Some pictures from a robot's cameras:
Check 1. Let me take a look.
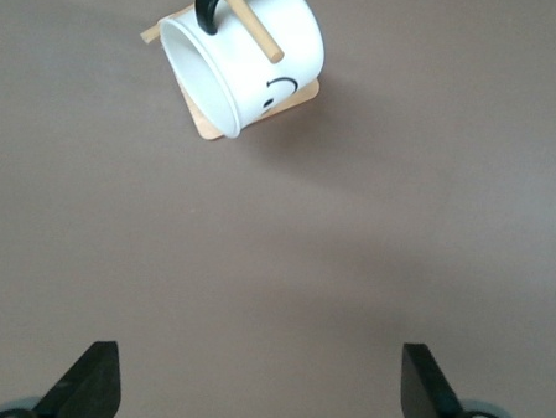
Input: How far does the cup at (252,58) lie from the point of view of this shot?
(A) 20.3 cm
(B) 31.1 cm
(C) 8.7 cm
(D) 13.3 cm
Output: (B)
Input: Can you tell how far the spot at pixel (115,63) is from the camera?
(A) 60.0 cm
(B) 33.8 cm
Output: (A)
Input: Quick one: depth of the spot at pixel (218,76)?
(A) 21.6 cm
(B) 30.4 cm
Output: (B)
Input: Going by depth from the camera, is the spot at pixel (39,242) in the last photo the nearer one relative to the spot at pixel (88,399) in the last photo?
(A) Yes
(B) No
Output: (B)
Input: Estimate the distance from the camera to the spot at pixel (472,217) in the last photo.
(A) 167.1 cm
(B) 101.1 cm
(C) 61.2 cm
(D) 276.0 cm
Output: (C)
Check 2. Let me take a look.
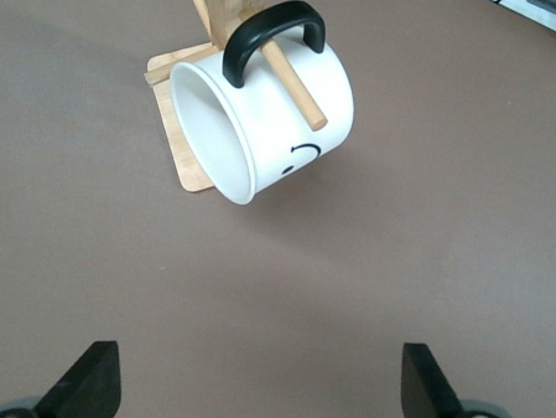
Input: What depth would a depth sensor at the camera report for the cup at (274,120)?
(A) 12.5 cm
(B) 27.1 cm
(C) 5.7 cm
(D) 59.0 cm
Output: (B)
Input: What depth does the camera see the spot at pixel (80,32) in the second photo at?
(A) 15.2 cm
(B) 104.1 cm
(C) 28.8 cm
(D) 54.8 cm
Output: (D)
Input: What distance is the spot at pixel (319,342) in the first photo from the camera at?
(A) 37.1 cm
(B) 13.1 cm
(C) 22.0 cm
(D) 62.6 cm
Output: (D)
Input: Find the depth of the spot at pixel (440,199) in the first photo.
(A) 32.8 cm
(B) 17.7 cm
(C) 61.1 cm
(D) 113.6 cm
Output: (C)
